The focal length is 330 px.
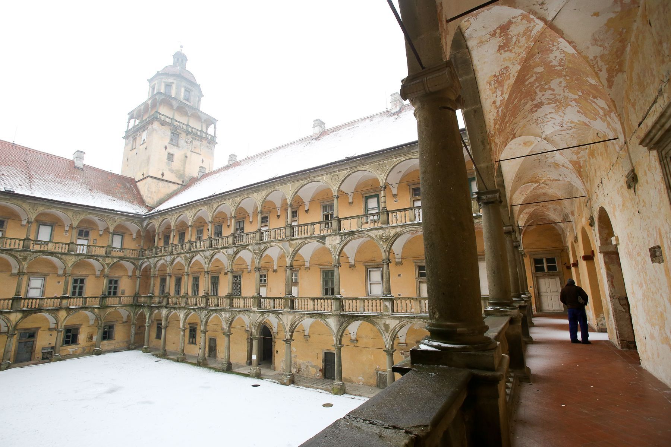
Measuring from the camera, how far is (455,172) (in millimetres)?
2877

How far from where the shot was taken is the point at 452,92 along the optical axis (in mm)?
3053

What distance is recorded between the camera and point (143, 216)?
25.4 meters

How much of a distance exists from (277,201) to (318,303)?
269 inches

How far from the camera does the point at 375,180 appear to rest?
53.8ft

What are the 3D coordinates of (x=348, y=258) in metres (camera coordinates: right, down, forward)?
(0.67, 1.77, 16.77)

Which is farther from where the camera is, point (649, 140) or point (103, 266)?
point (103, 266)

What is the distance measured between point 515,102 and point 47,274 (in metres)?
27.2

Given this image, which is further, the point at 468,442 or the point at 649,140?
the point at 649,140

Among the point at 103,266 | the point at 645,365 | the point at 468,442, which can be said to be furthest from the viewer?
the point at 103,266

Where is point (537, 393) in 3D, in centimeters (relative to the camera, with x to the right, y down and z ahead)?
(282, 238, 459)

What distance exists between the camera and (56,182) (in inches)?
898

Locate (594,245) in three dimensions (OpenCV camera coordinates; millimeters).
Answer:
(8127, 686, 10352)

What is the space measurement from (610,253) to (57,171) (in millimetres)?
31546

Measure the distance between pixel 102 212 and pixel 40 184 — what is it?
12.3 ft

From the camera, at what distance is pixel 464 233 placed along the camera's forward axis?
2.78 m

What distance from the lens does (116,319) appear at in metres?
24.1

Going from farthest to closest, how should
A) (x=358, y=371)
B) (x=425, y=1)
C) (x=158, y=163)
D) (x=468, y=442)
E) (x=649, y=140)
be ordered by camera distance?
(x=158, y=163) > (x=358, y=371) > (x=649, y=140) > (x=425, y=1) > (x=468, y=442)

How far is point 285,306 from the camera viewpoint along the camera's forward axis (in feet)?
54.2

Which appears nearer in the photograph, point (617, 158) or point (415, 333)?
point (617, 158)

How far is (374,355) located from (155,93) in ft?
95.3

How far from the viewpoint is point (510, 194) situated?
1068cm

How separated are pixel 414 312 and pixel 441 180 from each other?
37.8 feet
